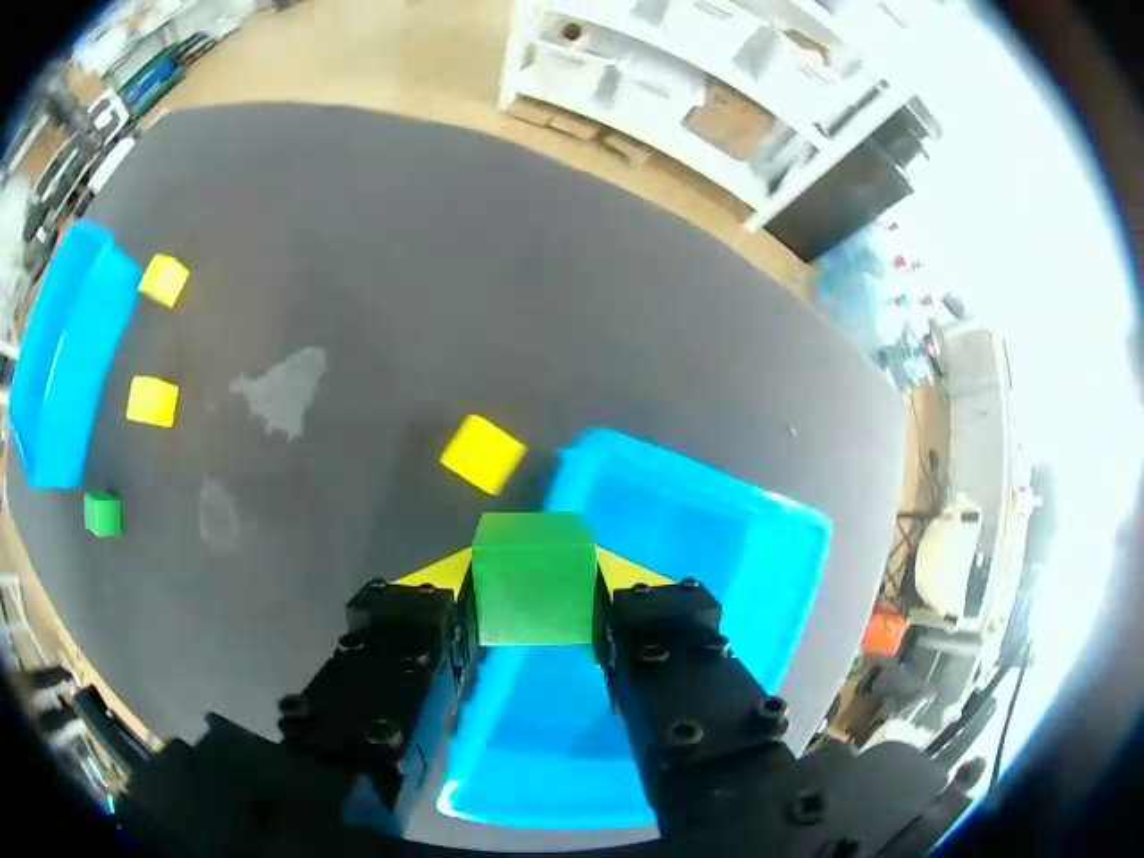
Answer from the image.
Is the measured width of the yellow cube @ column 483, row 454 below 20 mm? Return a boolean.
False
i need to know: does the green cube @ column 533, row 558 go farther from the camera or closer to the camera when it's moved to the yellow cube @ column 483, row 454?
Farther.
